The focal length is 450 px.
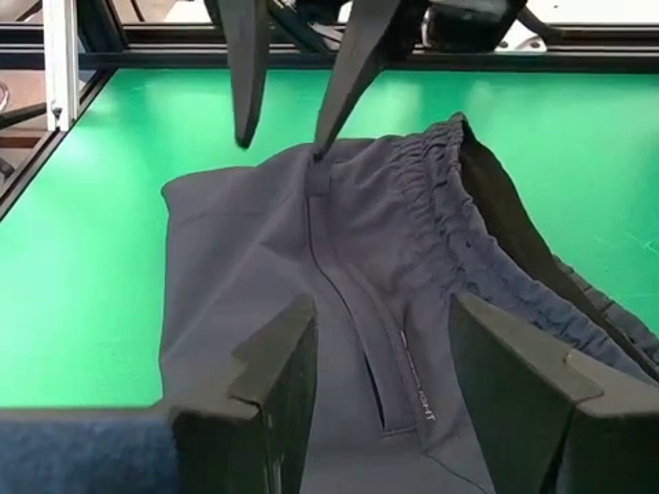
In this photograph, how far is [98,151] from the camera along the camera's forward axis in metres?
0.389

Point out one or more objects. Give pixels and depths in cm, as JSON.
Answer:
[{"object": "gathered waistband", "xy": [452, 225], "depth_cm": 23.1}]

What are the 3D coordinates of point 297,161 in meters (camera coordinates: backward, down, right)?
(-0.292, -0.056, -0.021)

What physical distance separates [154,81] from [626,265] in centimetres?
44.8

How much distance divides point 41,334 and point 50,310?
1.7 cm

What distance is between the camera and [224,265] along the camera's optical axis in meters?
0.254

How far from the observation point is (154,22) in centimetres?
49.7

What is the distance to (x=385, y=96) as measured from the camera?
1.376 ft

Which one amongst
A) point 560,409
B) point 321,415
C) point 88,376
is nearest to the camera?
point 560,409

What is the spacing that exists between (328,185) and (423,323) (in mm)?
110

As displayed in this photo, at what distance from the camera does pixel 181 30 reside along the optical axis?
1.587 ft

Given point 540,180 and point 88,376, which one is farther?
point 540,180

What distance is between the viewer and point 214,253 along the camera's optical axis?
0.261 meters

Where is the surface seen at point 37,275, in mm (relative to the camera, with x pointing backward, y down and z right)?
(-304, 19, -198)

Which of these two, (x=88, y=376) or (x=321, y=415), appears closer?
(x=321, y=415)

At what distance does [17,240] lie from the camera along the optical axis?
0.326 m

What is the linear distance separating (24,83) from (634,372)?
2246mm

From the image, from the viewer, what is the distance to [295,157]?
0.295m
